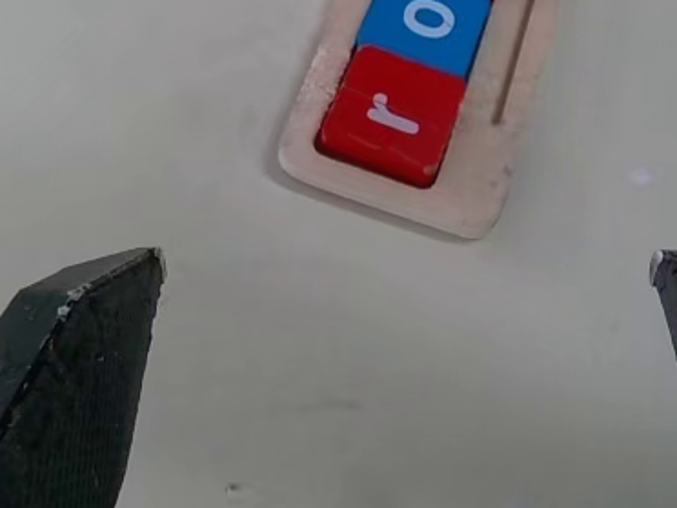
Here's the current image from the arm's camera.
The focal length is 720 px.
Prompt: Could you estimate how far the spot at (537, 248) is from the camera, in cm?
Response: 17.9 cm.

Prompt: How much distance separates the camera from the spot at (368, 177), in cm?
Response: 18.2 cm.

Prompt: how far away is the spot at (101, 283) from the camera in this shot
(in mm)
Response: 82 mm.

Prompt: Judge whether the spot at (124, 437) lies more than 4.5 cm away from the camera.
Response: Yes.

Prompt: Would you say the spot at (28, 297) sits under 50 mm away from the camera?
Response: No.

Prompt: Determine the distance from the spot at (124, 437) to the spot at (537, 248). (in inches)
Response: 4.8 in.

